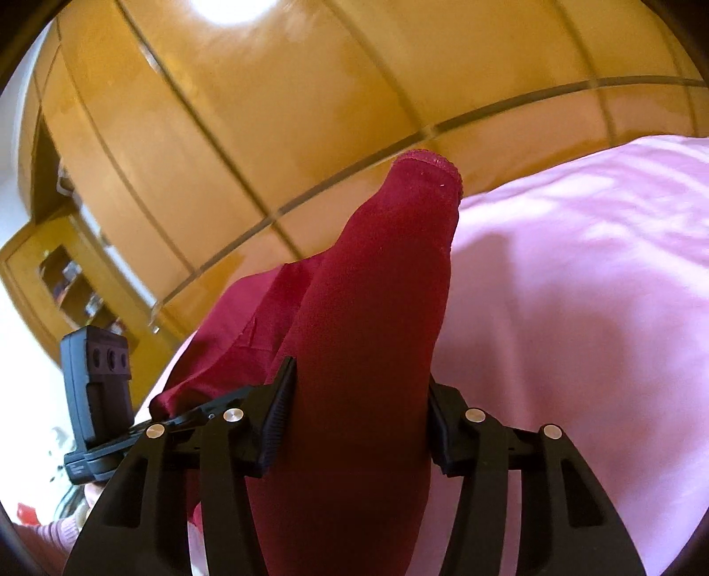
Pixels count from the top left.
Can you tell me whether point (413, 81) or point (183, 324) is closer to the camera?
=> point (413, 81)
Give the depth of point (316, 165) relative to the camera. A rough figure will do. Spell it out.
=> fifty centimetres
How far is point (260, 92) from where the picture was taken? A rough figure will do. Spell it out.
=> forty-one centimetres
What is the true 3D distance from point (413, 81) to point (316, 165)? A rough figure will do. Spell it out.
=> twenty-five centimetres
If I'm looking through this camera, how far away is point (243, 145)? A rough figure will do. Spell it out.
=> forty-nine centimetres
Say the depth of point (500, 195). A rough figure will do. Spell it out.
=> thirty-seven centimetres
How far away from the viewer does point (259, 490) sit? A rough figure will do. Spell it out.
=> eight centimetres
